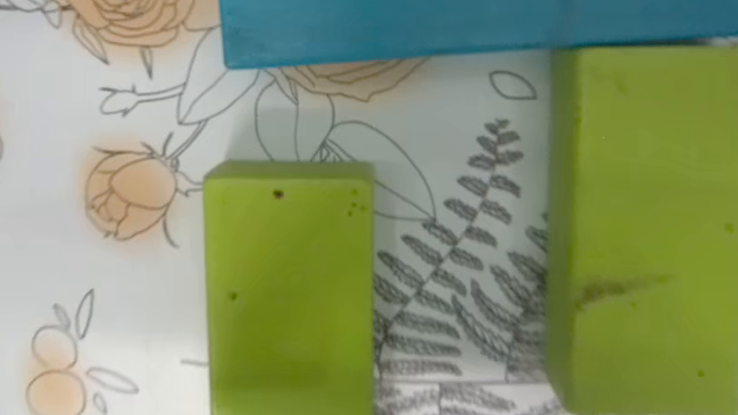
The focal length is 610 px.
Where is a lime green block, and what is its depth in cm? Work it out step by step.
Position in the image: (286, 214)
Endpoints: (210, 340), (372, 340)
Size in the image = 372 - 210 = 162 px
True size ≈ 2.9 cm
Distance from the camera = focal length · true size / size in the image = 610 · 2.9 / 162 = 10.9 cm
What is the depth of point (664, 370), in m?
0.10
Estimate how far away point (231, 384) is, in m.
0.11
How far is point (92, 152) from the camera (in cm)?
12.1
